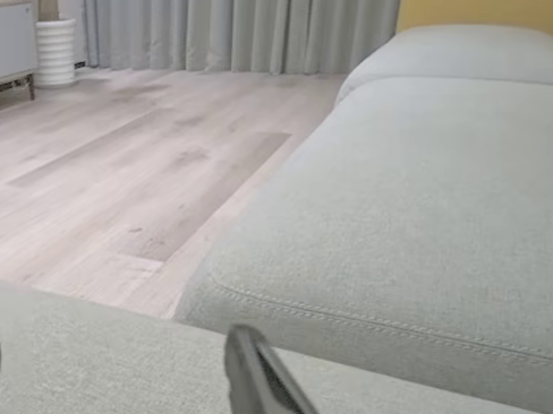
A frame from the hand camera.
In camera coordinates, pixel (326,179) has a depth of 76cm.
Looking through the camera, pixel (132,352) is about 36cm away.
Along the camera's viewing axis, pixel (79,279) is 119cm out.
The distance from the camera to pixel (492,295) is 53cm.
